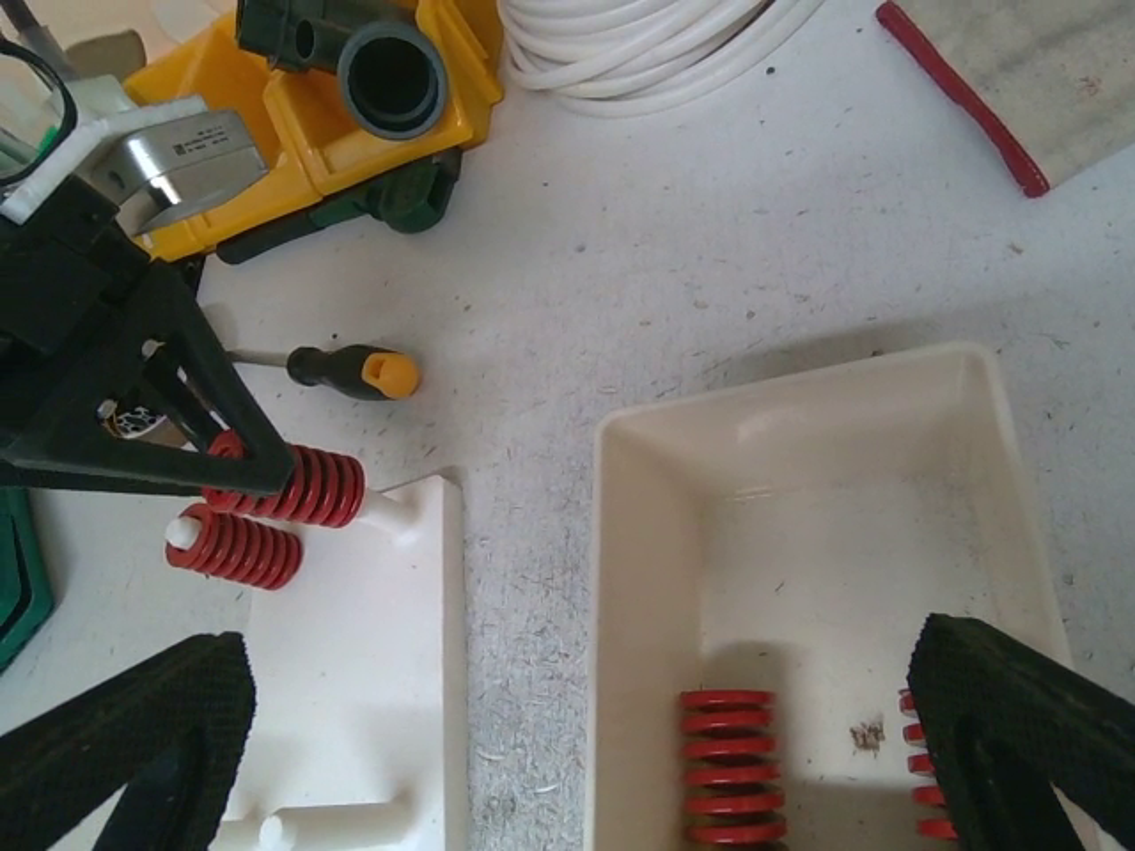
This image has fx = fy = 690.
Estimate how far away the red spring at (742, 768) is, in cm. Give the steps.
Real size: about 2.6 cm
Edge pixels: (686, 772), (777, 767)
Size in pixels = sqrt((777 - 686)^2 + (772 - 767)^2) = 91 px
Distance = focal length * real size / size in pixels = 690 * 2.6 / 91 = 19.7 cm
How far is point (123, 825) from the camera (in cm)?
7.9
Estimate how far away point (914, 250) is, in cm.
26.2
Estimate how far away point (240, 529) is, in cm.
31.0
